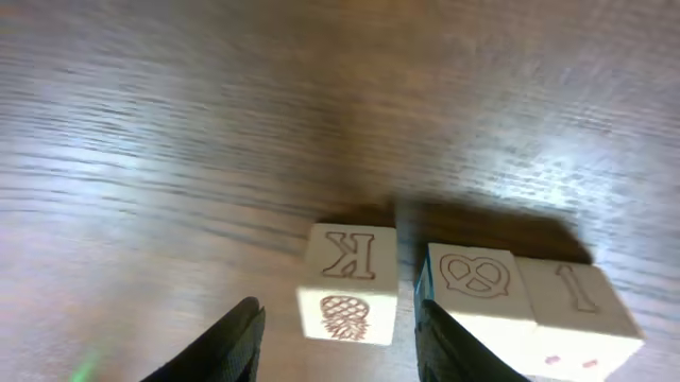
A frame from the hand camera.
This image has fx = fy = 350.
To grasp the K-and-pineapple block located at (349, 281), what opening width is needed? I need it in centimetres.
2.8 centimetres

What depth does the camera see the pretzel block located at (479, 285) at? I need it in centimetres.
11.1 centimetres

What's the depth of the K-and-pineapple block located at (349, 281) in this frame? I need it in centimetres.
10.7 centimetres

